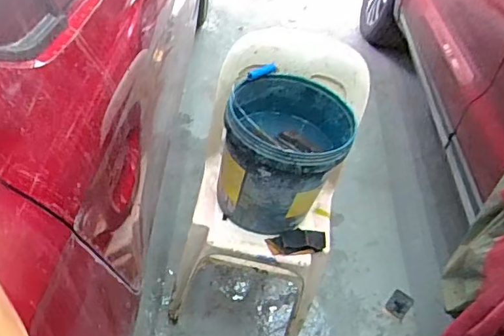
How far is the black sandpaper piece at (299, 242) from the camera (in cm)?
130.1
